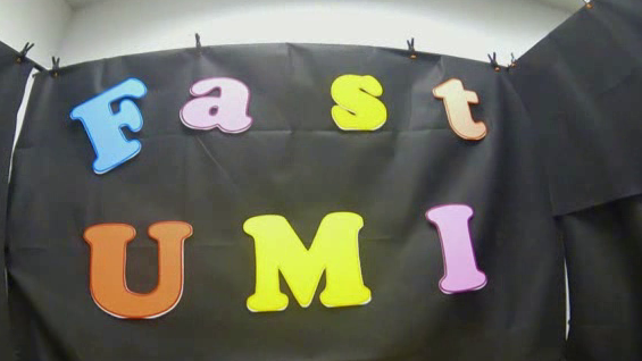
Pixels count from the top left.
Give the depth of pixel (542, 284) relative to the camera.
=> 92.3 centimetres
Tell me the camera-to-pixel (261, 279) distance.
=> 88.4 centimetres
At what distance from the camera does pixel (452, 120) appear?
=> 114.5 centimetres
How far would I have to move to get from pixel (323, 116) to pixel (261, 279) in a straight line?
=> 59.1 centimetres
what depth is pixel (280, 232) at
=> 94.9 centimetres
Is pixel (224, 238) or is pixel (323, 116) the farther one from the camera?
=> Pixel (323, 116)
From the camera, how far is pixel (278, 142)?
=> 106.2 centimetres
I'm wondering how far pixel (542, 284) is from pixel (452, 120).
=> 64.2 centimetres
